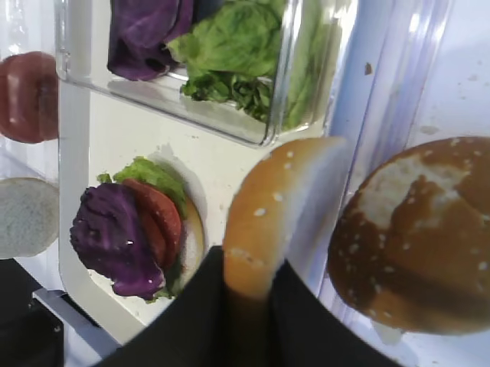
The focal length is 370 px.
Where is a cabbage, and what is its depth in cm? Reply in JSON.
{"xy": [108, 238], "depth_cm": 26.0}
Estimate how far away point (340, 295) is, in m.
0.148
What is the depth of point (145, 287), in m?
0.273
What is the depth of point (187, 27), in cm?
21.6
